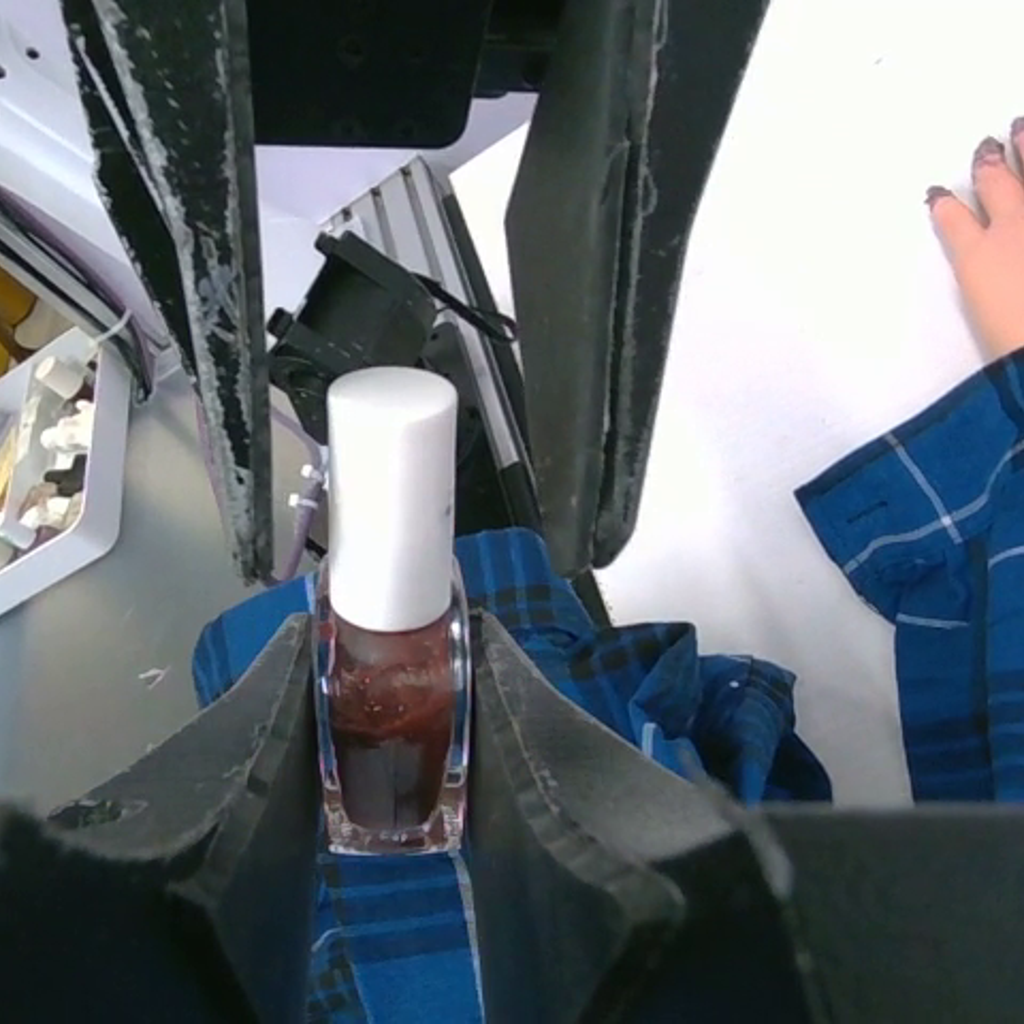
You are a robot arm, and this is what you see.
Question: Jaw opening for the bottle at (389, 606)? [centimetres] Digits only.
Answer: 2.0

Question: Which has more distance from the camera: the cloth at (702, 709) or the bottle at (389, 606)?
Answer: cloth

Question: Longest visible extent of the bottle at (389, 606)? [centimetres] Digits only.
Answer: 6.5

